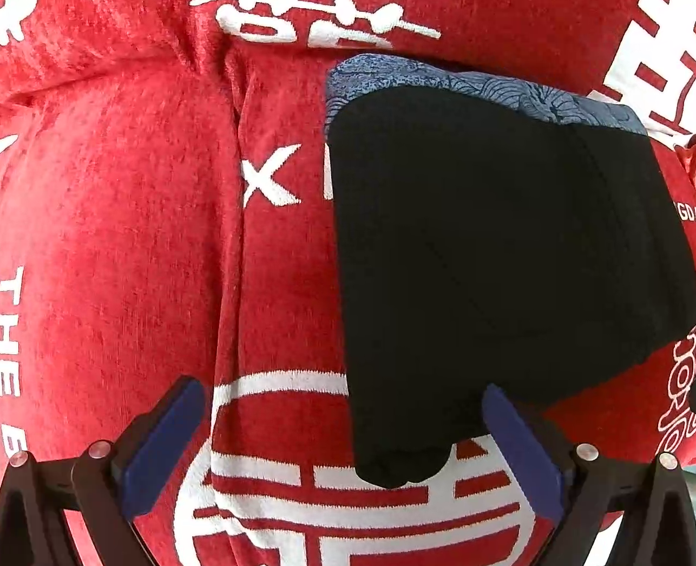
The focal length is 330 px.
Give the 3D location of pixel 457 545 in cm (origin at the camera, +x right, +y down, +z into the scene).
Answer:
(8.1, 19.0, 17.7)

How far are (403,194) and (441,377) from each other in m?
0.078

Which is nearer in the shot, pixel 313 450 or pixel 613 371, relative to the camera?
pixel 613 371

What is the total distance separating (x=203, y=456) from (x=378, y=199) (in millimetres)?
192

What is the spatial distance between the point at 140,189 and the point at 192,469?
0.205 meters

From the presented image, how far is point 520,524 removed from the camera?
180 millimetres

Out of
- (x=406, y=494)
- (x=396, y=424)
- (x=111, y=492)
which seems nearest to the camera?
(x=111, y=492)

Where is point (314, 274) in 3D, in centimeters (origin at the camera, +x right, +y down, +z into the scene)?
(-2.1, -0.5, 21.1)

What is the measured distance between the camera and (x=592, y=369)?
0.133 metres

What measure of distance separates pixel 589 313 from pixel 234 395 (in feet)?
0.703

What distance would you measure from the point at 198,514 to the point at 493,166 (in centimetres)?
28.2

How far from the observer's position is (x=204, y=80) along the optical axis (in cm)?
23.0

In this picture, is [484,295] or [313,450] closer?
[484,295]

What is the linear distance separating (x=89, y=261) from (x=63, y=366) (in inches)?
3.10

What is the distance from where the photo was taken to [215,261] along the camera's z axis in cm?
21.8

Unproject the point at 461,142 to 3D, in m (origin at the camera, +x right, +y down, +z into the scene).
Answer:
(0.055, -0.068, 0.145)

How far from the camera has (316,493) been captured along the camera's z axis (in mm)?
181

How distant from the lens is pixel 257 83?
0.823 ft

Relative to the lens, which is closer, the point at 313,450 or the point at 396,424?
the point at 396,424

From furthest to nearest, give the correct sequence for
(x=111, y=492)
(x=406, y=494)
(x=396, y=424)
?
(x=406, y=494) → (x=396, y=424) → (x=111, y=492)

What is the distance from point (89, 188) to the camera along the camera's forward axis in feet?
0.652

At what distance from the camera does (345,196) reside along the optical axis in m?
0.147

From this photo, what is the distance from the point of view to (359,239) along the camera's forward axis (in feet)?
0.463
